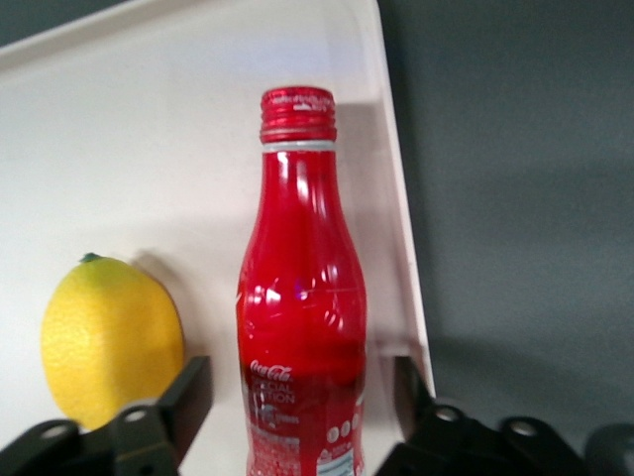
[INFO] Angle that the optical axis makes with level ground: 73°
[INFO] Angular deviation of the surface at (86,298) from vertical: 54°
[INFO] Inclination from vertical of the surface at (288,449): 87°
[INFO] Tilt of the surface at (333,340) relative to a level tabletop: 36°
